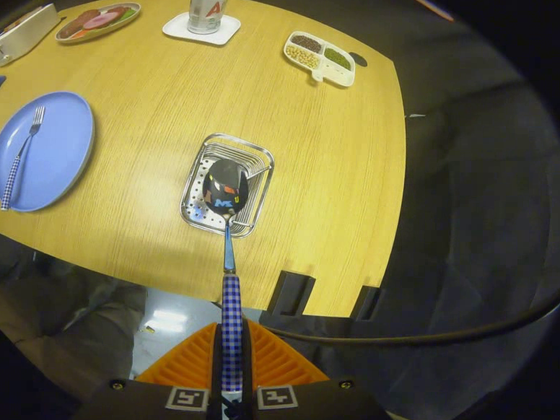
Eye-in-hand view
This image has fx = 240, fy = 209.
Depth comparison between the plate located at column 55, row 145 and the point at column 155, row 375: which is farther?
plate located at column 55, row 145

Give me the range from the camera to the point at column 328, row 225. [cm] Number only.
36.9

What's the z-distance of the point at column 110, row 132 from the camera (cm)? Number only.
25.8

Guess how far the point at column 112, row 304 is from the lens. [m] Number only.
0.550

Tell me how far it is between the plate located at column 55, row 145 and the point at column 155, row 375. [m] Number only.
0.364

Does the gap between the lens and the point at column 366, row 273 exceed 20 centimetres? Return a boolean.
true

